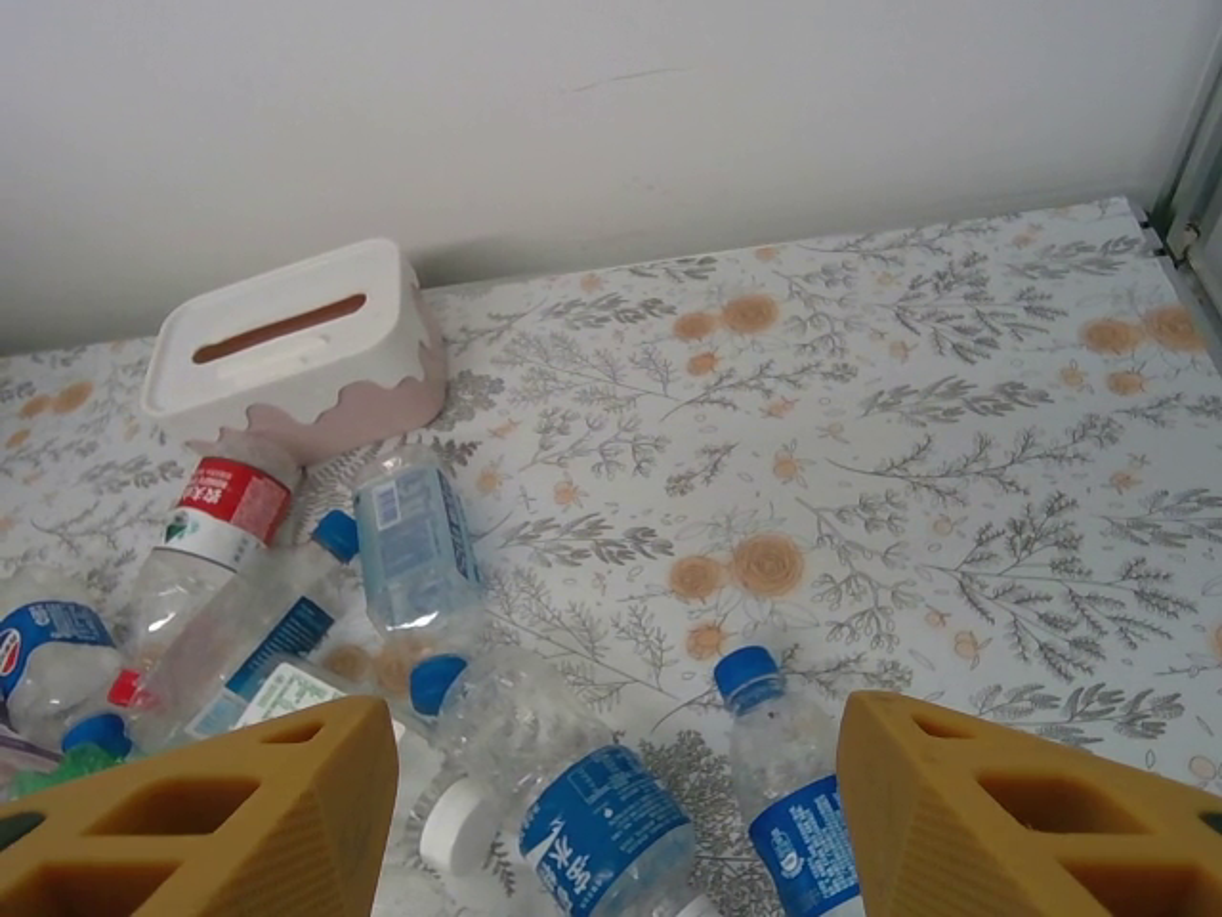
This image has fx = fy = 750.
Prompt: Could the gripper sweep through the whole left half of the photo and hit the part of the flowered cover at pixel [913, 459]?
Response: no

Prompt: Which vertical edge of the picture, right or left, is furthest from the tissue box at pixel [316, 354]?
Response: right

